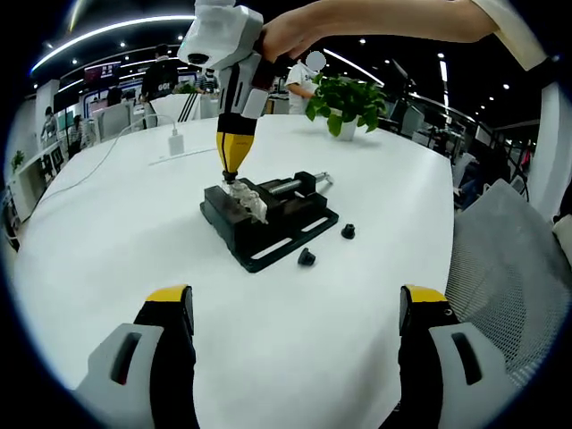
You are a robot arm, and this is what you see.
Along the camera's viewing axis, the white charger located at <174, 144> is 38.2 centimetres out.
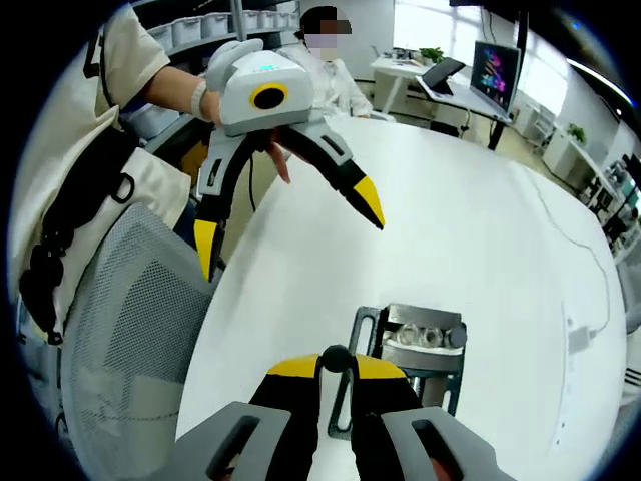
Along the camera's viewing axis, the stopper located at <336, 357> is 11.6 centimetres out.
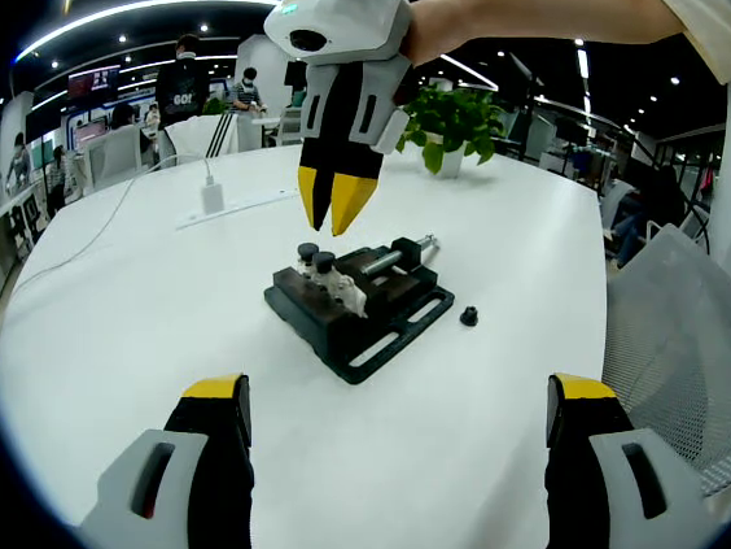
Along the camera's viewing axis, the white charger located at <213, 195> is 40.6 centimetres out.
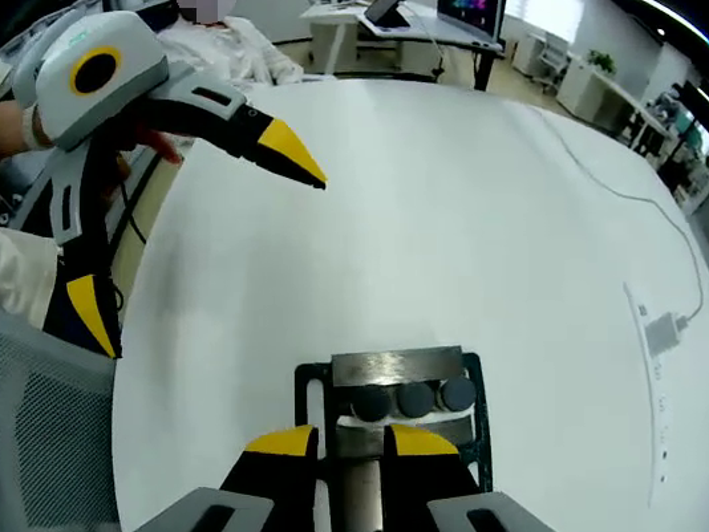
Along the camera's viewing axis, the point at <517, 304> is 21.9 centimetres out.
